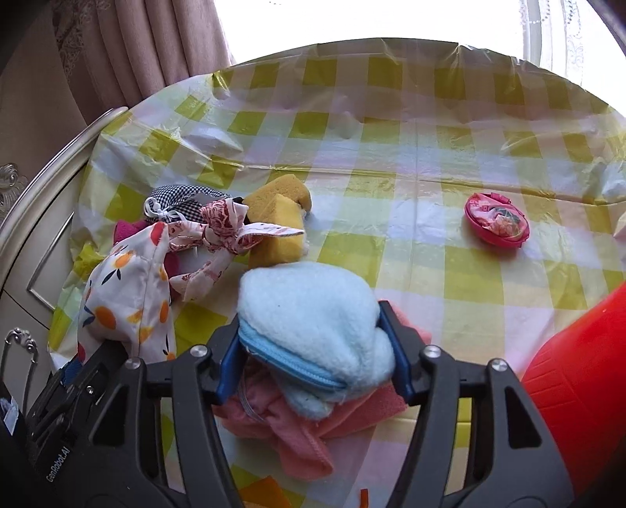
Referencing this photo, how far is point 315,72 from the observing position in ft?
1.103

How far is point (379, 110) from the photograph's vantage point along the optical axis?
327 millimetres

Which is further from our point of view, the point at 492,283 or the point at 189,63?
the point at 189,63

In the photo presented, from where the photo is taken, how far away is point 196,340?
18.0 centimetres

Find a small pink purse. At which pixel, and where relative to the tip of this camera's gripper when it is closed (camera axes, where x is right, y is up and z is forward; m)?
(496, 220), offset (0.156, 0.056, 0.038)

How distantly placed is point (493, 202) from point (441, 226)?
6.4cm

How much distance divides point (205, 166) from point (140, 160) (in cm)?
10.8

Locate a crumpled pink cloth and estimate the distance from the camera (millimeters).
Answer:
[297, 430], 82 millimeters

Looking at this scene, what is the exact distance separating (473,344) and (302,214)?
18.7 centimetres

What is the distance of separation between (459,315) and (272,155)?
1.039ft

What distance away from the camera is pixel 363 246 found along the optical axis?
0.214 m

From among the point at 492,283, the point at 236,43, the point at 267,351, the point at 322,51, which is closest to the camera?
the point at 267,351

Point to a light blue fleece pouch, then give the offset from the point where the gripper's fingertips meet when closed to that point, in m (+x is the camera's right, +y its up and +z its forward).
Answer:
(313, 308), offset (-0.003, 0.011, -0.037)

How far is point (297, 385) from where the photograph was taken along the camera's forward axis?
80mm

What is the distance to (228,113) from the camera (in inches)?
14.60

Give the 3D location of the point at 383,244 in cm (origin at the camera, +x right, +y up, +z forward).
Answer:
(6.0, -0.1, 21.2)

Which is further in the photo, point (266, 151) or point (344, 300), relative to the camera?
point (266, 151)

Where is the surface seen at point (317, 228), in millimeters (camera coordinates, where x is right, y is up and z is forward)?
(0, 15, 242)

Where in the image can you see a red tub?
(579,390)

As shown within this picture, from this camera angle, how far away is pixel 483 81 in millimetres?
246

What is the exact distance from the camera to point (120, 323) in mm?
81

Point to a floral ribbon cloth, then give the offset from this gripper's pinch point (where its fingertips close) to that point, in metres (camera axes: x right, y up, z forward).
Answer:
[222, 230], offset (-0.075, 0.046, 0.051)
